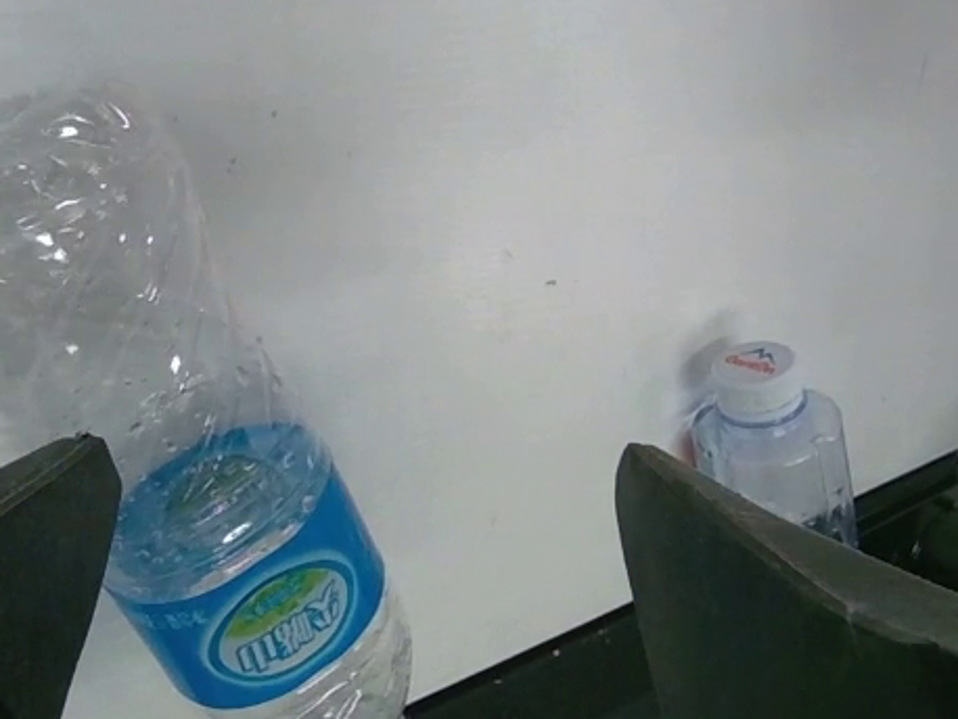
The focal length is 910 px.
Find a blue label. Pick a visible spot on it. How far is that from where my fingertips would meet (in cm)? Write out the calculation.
Where the fingertips would meet: pixel (361, 458), depth ≈ 14.9 cm
Blue label: pixel (245, 638), depth ≈ 20.9 cm
Forward = object depth - fingertip depth = 20.9 - 14.9 = 6.0 cm
Right of the fingertips ≈ -2.9 cm
Down from the fingertips ≈ 4.8 cm
Distance = sqrt(forward^2 + right^2 + down^2) = sqrt(6.0^2 + (-2.9)^2 + 4.8^2) = 8.2 cm
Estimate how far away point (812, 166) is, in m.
0.385
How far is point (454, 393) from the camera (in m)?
0.304
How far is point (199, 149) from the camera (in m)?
0.237
